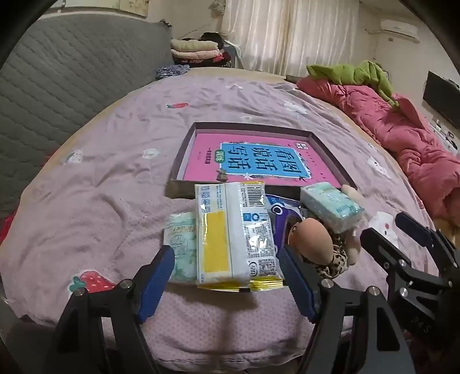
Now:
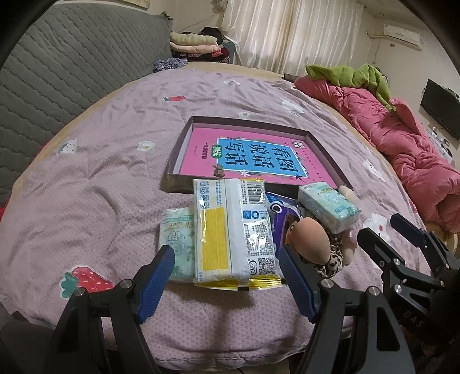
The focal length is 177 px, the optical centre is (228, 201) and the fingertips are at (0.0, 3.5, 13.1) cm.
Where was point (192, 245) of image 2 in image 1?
[194, 248]
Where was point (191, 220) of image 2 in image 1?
[193, 224]
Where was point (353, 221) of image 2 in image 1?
[356, 220]
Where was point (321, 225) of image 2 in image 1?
[324, 225]
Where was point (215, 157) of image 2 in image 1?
[218, 162]
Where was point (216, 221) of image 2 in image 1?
[217, 225]
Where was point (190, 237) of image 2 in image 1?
[192, 240]
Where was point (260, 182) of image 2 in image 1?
[260, 185]
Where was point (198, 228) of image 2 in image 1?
[200, 232]
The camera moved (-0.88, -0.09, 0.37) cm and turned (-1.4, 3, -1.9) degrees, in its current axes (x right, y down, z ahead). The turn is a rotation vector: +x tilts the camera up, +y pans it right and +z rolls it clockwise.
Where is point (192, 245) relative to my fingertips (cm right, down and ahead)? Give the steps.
Match in image 1: (194, 248)
Lens distortion: small
With the camera's turn undone = (194, 248) rotated by (1.4, -3, 1.9) degrees = (183, 243)
Parallax in x = 183 − 192 = -9 px, too small to triangulate
Depth by eye ≈ 15.9 cm
Right of the camera ≈ -3.3 cm
Down from the camera ≈ 4.1 cm
Offset = (right, down, depth) − fingertips = (-3.3, 4.1, 15.9) − (0.0, 3.5, 13.1) = (-3.3, 0.6, 2.8) cm
Between the fingers? no
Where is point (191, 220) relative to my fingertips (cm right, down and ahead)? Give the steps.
Match in image 1: (193, 224)
Lens distortion: small
With the camera's turn undone = (193, 224) rotated by (1.4, -3, 1.9) degrees = (183, 219)
Parallax in x = 183 − 191 = -8 px, too small to triangulate
Depth by eye ≈ 17.4 cm
Right of the camera = (x − centre x) × depth ÷ focal length = (191 − 228) × 17.4 ÷ 177 = -3.6 cm
Down from the camera = (y − centre y) × depth ÷ focal length = (220 − 201) × 17.4 ÷ 177 = 1.9 cm
Offset = (right, down, depth) − fingertips = (-3.6, 1.9, 17.4) − (0.0, 3.5, 13.1) = (-3.6, -1.6, 4.3) cm
Between the fingers? no
